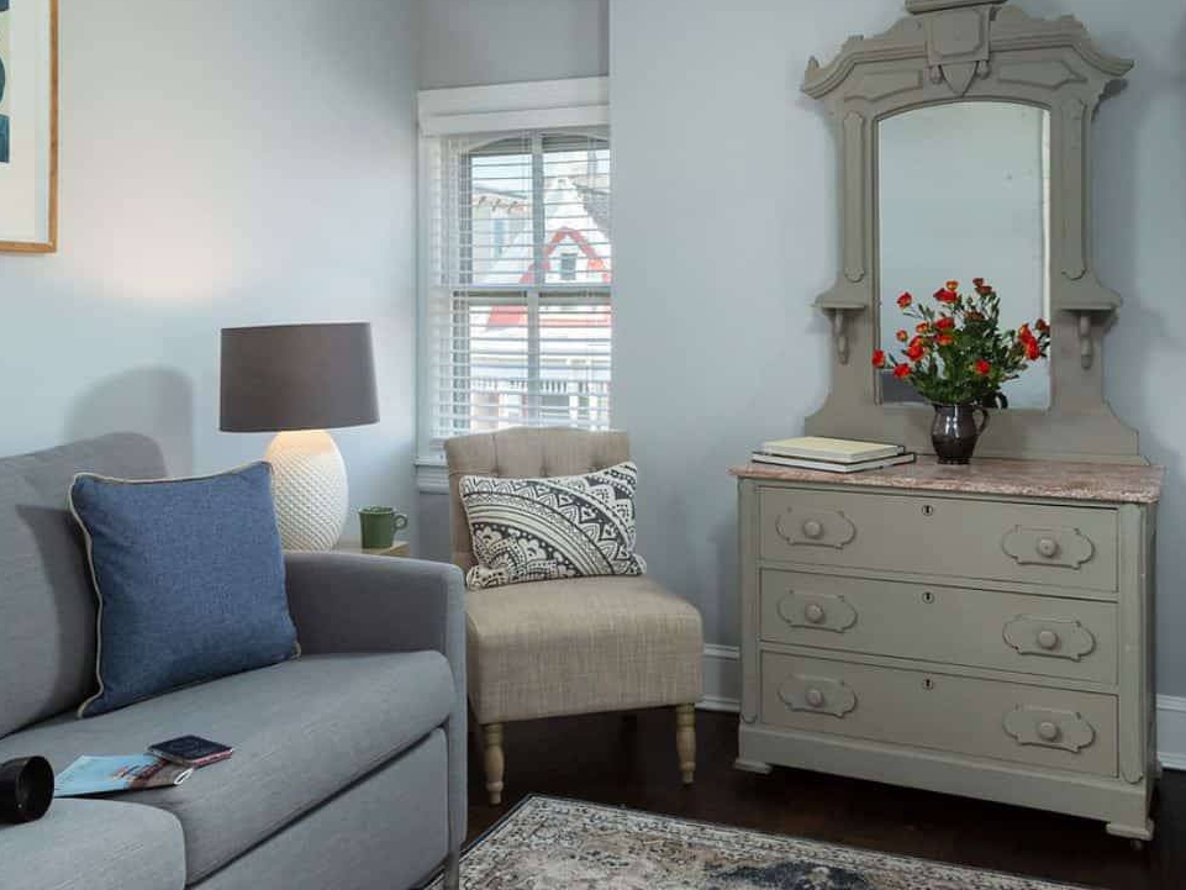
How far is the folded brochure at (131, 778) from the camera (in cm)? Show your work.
Endpoints: (54, 779), (193, 768)
Real size ≈ 21.0 cm
Apparent size = sqrt((193 - 54)^2 + (779 - 768)^2) = 139 px
Focal length ≈ 1380 px
Depth = focal length * real size / apparent size = 1380 * 21.0 / 139 = 208.5 cm
